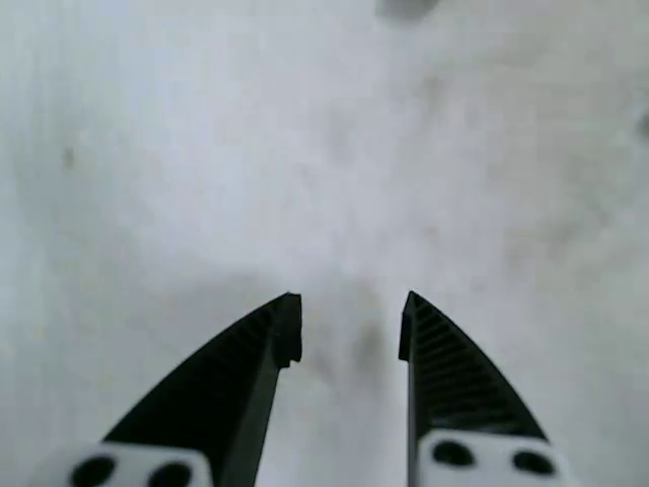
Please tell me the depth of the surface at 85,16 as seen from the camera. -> 16.6 centimetres
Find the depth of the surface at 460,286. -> 13.9 centimetres
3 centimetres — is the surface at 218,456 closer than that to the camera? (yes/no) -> no
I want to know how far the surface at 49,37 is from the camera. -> 16.6 centimetres
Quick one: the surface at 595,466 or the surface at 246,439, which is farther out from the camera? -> the surface at 595,466
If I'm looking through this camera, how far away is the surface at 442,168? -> 14.4 centimetres
